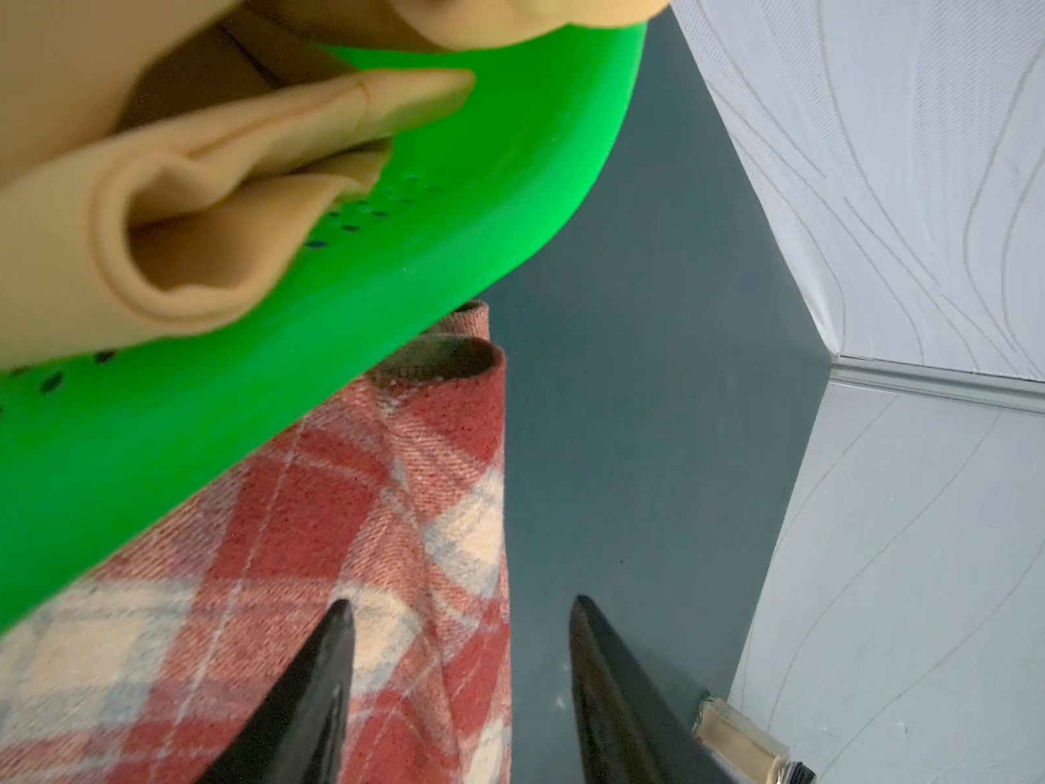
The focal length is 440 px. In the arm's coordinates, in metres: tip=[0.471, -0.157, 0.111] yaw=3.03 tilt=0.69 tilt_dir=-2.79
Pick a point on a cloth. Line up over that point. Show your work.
Cloth: pixel (116, 690)
Going straight down, the gripper lands at: (307, 487)
Offset right in the picture ≈ -0.062 m
Offset up in the picture ≈ -0.035 m
Picture right, in the arm's axes = (cos(yaw), sin(yaw)) = (cos(3.03), sin(3.03)) = (-0.994, 0.111)
Picture up, in the arm's axes = (-sin(yaw), cos(yaw)) = (-0.111, -0.994)
Move = offset right × picture right + offset up × picture up = -0.062 × (-0.994, 0.111) + (-0.035) × (-0.111, -0.994) = (0.066, 0.028) m
Goal = tip + move = (0.471, -0.157) + (0.066, 0.028) = (0.537, -0.129) m
Length of the move = √(0.066² + 0.028²) = 0.072 m
Lined up before the move (within 0.02 m)? 0.072 ≥ 0.02, so no
